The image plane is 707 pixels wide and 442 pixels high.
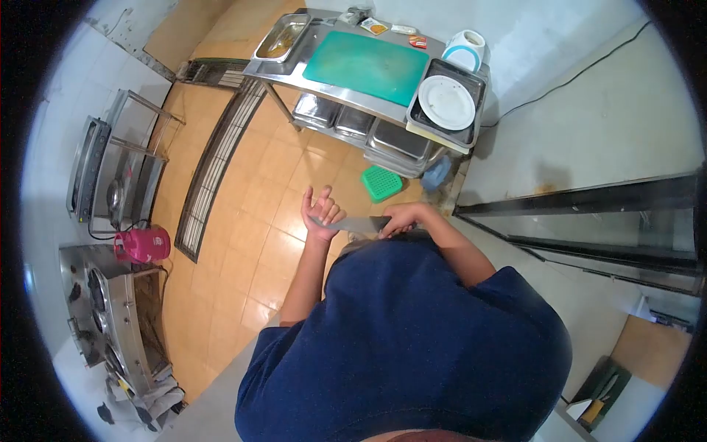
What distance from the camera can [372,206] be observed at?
4.815 ft

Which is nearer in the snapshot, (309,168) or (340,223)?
(340,223)

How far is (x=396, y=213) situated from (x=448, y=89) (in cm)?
53.2

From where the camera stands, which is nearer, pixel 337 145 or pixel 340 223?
pixel 340 223

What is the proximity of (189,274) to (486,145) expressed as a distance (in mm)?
2393

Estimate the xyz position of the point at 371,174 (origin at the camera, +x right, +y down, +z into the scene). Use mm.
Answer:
(31, -276, 1361)

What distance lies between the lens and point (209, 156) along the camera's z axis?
1438mm

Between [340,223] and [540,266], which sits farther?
[540,266]

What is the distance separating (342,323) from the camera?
26.6cm

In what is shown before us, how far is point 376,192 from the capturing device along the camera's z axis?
4.543 ft

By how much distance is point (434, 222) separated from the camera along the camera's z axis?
50.6 centimetres

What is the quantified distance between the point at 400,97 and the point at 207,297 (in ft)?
6.466

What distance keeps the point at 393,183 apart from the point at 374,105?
1.553 metres

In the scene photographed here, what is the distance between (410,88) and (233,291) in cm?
178.7

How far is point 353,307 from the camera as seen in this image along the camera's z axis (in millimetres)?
291

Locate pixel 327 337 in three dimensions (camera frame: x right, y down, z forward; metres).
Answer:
(-0.049, 0.146, 0.253)

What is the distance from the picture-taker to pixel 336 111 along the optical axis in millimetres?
1246

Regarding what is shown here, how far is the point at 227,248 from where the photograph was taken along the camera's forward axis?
1.462m

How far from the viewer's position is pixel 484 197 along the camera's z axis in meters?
1.028

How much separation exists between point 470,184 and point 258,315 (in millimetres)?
1798

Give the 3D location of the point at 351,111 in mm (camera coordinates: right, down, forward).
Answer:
(-92, -649, 1242)
